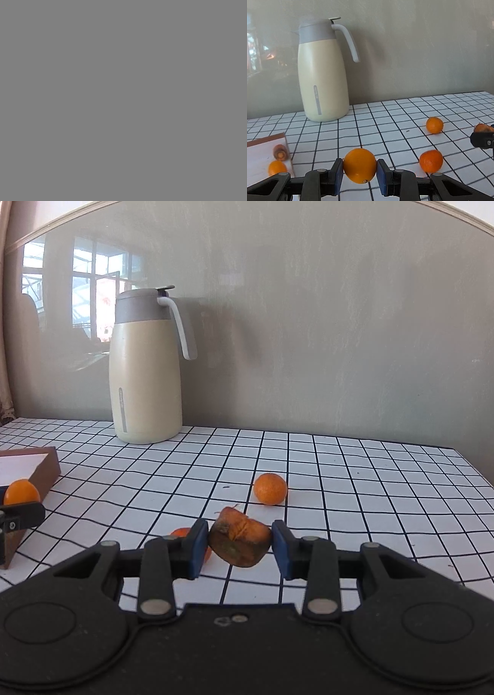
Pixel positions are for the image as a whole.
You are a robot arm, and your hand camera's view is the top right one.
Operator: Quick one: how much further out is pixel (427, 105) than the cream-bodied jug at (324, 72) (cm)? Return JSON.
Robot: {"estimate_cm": 10.1}
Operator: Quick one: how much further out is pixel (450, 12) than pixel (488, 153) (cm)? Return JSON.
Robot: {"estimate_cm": 28.5}
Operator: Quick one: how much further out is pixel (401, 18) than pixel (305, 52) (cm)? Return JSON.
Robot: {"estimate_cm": 13.8}
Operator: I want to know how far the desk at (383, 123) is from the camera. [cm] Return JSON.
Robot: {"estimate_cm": 44.2}
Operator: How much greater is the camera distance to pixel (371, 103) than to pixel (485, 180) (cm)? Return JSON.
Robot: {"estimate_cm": 36.3}
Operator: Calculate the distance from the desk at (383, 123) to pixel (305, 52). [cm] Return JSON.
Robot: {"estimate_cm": 27.1}
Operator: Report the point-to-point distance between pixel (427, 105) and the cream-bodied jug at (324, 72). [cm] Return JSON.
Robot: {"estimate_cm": 32.4}
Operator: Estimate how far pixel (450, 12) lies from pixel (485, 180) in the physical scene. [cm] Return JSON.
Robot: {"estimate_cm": 59.8}
